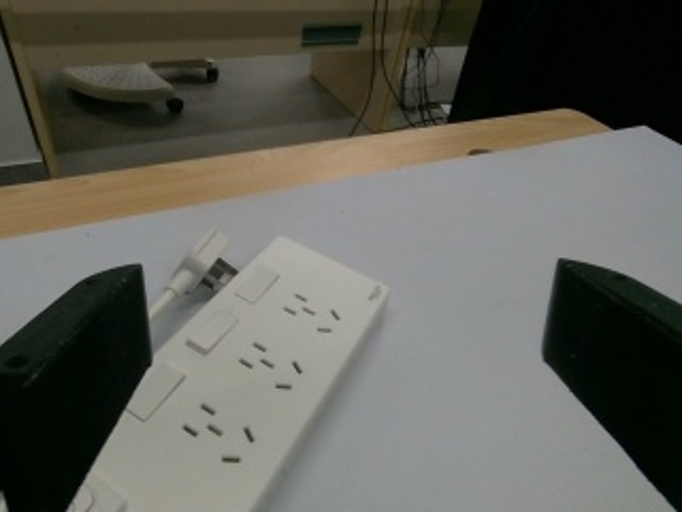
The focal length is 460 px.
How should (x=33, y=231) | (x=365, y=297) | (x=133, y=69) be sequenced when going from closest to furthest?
1. (x=365, y=297)
2. (x=33, y=231)
3. (x=133, y=69)

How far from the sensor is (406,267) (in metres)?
0.353

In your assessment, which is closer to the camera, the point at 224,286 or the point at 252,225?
the point at 224,286

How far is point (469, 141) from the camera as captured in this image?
1.879 ft

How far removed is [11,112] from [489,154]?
1.261m

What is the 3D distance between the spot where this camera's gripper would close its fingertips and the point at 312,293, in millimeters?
170

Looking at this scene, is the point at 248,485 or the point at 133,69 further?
the point at 133,69

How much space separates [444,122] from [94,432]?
197.5 centimetres

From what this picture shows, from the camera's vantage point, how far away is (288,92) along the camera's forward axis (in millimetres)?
2008

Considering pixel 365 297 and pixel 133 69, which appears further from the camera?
pixel 133 69

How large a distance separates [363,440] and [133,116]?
1736 millimetres

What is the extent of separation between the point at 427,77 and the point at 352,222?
1812 mm

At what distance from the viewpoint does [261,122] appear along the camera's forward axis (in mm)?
1778

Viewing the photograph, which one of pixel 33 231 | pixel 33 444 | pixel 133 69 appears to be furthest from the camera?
pixel 133 69

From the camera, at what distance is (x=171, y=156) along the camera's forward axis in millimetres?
1509

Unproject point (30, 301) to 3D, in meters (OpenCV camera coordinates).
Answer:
(-0.190, 0.028, 0.266)

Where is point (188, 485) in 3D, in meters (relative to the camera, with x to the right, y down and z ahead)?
(-0.064, 0.096, 0.189)

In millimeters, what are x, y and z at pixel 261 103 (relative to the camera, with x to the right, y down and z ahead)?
(-335, -634, 1900)

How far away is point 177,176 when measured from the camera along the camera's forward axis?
1.386 ft

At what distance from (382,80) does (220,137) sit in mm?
629

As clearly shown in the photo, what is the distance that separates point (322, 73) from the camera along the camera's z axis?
6.861 feet

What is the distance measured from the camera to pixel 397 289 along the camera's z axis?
334 mm

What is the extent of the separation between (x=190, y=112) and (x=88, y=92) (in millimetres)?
367

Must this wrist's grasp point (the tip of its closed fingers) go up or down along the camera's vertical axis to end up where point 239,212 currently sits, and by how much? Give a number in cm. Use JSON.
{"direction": "up", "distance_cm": 4.3}

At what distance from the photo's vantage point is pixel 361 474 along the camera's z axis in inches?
9.16

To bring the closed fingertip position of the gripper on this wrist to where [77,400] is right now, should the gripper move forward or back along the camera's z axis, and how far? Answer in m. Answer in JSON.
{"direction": "back", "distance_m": 0.046}

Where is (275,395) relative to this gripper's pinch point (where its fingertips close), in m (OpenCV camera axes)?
(-0.032, 0.062, 0.113)
